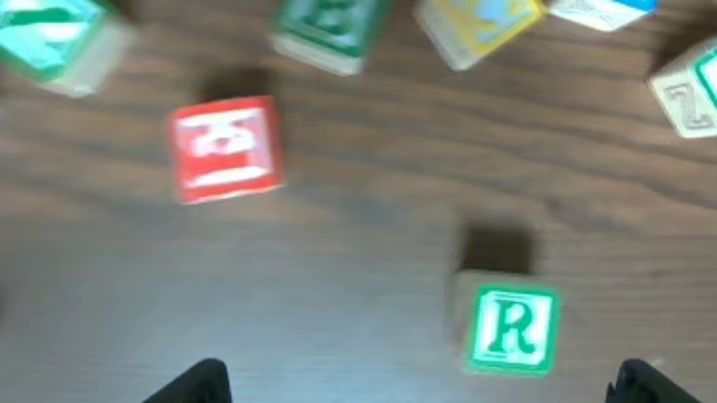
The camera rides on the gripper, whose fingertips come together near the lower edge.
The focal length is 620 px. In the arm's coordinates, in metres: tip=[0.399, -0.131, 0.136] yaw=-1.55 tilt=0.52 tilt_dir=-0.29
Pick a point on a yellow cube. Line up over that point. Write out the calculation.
Yellow cube: at (480, 4)
Spot straight below the gripper: (346, 281)
Gap right in the picture ≈ 0.041 m
Gap up in the picture ≈ 0.097 m
Picture right, in the arm's axes = (cos(yaw), sin(yaw)) = (cos(-1.55), sin(-1.55)) = (0.021, -1.000)
Picture up, in the arm's axes = (-sin(yaw), cos(yaw)) = (1.000, 0.021)
Move = gap right × picture right + gap up × picture up = 0.041 × (0.021, -1.000) + 0.097 × (1.000, 0.021) = (0.098, -0.039) m
Target = tip + move = (0.399, -0.131) + (0.098, -0.039) = (0.497, -0.170) m
Length of the move = √(0.098² + (-0.039)²) = 0.105 m
Already lined up (within 0.02 m)? 0.105 ≥ 0.02, so no
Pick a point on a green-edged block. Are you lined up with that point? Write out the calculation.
Green-edged block: at (515, 316)
Spot straight below the gripper: (346, 281)
Gap right in the picture ≈ 0.055 m
Gap up in the picture ≈ -0.009 m
Picture right, in the arm's axes = (cos(yaw), sin(yaw)) = (cos(-1.55), sin(-1.55)) = (0.021, -1.000)
Picture up, in the arm's axes = (-sin(yaw), cos(yaw)) = (1.000, 0.021)
Move = gap right × picture right + gap up × picture up = 0.055 × (0.021, -1.000) + (-0.009) × (1.000, 0.021) = (-0.008, -0.055) m
Target = tip + move = (0.399, -0.131) + (-0.008, -0.055) = (0.391, -0.186) m
Length of the move = √((-0.008)² + (-0.055)²) = 0.056 m
Lined up (within 0.02 m)? 0.056 ≥ 0.02, so no
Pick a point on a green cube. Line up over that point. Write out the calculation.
Green cube: at (331, 14)
Spot straight below the gripper: (346, 281)
Gap right in the picture ≈ -0.009 m
Gap up in the picture ≈ 0.091 m
Picture right, in the arm's axes = (cos(yaw), sin(yaw)) = (cos(-1.55), sin(-1.55)) = (0.021, -1.000)
Picture up, in the arm's axes = (-sin(yaw), cos(yaw)) = (1.000, 0.021)
Move = gap right × picture right + gap up × picture up = -0.009 × (0.021, -1.000) + 0.091 × (1.000, 0.021) = (0.091, 0.011) m
Target = tip + move = (0.399, -0.131) + (0.091, 0.011) = (0.490, -0.120) m
Length of the move = √(0.091² + 0.011²) = 0.092 m
Already lined up (within 0.02 m)? 0.092 ≥ 0.02, so no
